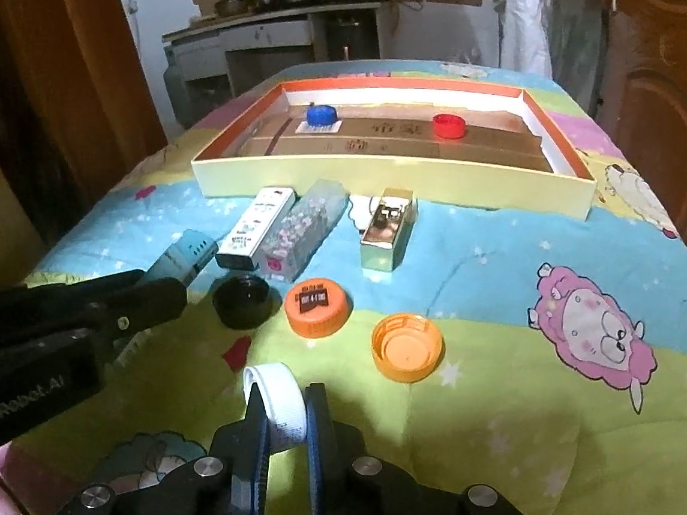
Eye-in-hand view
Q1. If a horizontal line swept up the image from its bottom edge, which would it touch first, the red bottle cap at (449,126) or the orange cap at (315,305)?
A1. the orange cap

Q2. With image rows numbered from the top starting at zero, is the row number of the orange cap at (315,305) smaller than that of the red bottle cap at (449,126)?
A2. no

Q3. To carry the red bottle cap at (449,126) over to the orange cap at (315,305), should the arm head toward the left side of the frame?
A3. yes

